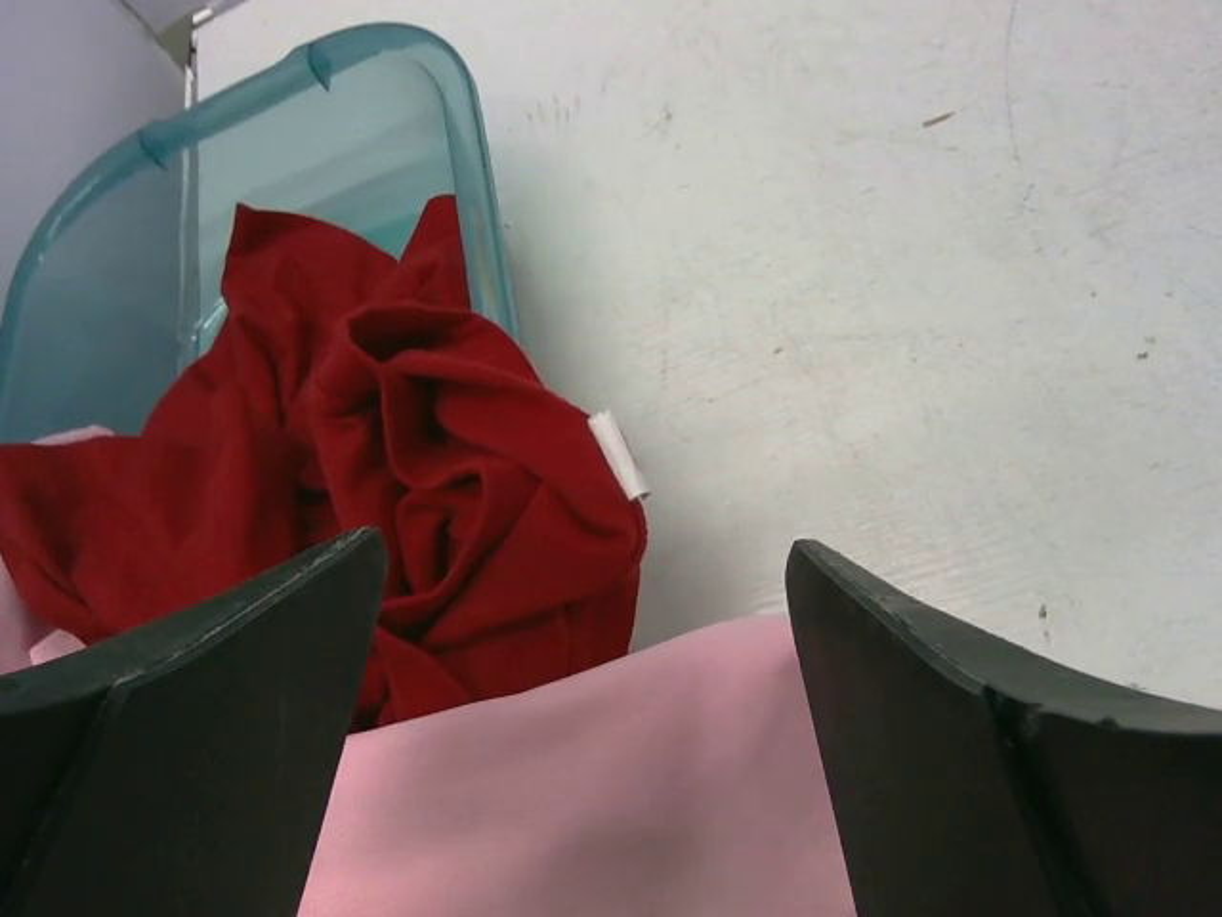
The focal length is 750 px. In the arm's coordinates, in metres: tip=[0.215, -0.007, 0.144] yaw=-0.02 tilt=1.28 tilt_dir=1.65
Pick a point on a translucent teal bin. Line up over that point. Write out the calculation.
Translucent teal bin: pixel (363, 128)
Going straight down, the gripper lands at: (718, 647)
Offset right in the picture ≈ -0.163 m
Offset up in the picture ≈ 0.255 m
Picture right, in the arm's axes = (cos(yaw), sin(yaw)) = (cos(-0.02), sin(-0.02)) = (1.000, -0.020)
Picture up, in the arm's axes = (-sin(yaw), cos(yaw)) = (0.020, 1.000)
Move = offset right · picture right + offset up · picture up = -0.163 · (1.000, -0.020) + 0.255 · (0.020, 1.000) = (-0.158, 0.258) m
Goal = tip + move = (0.215, -0.007) + (-0.158, 0.258) = (0.057, 0.251) m
Distance to move = √((-0.158)² + 0.258²) = 0.303 m
Already lined up (within 0.02 m)? 0.303 ≥ 0.02, so no
